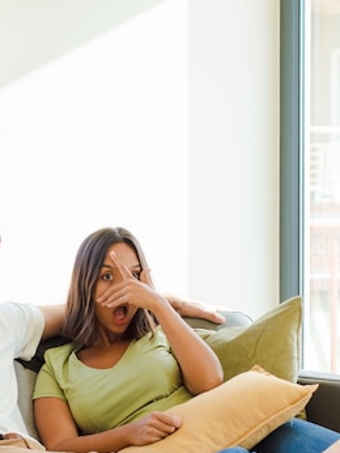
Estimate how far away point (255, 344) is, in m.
2.828
